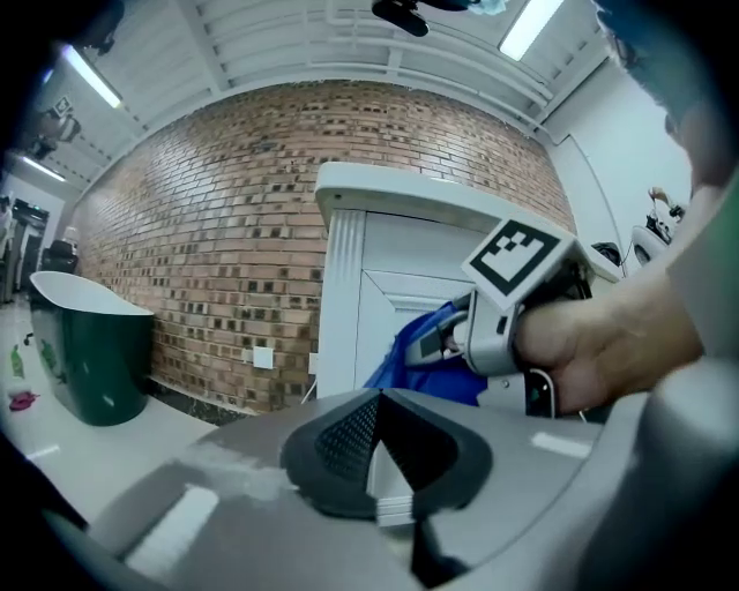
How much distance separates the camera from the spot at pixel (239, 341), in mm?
The camera is 624mm from the spot at pixel (239, 341).
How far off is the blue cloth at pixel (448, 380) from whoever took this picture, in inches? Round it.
It's 6in away.
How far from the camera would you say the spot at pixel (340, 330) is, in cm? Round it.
It's roughly 22cm from the lens.
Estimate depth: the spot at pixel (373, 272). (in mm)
Somewhere near 234mm.
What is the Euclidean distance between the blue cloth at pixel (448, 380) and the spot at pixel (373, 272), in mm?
My estimate is 158mm.
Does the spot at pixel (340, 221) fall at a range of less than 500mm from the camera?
yes
